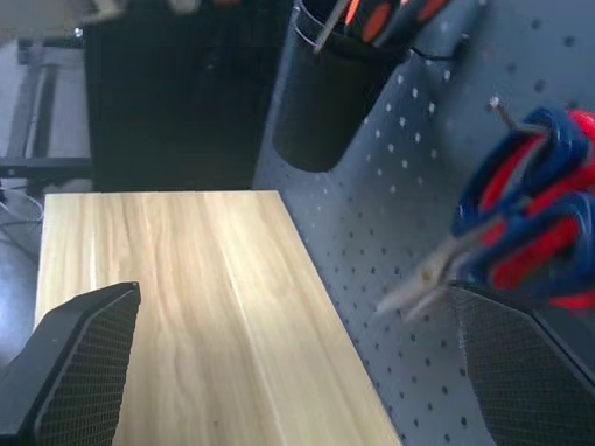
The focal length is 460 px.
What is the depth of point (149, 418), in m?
0.363
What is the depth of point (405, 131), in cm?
36.1
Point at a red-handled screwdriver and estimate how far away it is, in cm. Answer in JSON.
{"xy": [373, 4], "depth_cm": 26.2}
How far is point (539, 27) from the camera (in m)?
0.246
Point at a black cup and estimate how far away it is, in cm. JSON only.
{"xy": [335, 85], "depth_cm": 30.7}
